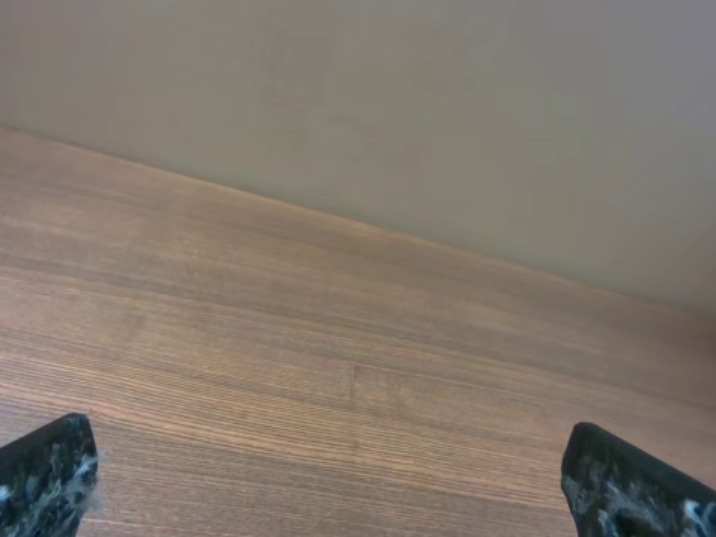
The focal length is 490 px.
Does the camera see the spot at (342, 270) at a greater distance than the spot at (241, 351)?

yes

Which lies at a shorter distance from the camera: the spot at (462, 87) or the spot at (348, 397)?

the spot at (348, 397)

What's the camera depth reading for the spot at (328, 263)? I need it in m.

about 0.521 m

i need the depth for the spot at (683, 220)
I need it in m.

about 0.684 m

Give me the depth of the spot at (3, 54). I need it in m.

about 0.525 m

how far the spot at (683, 220) from the spot at (348, 397)
I need it in m.

about 0.581 m

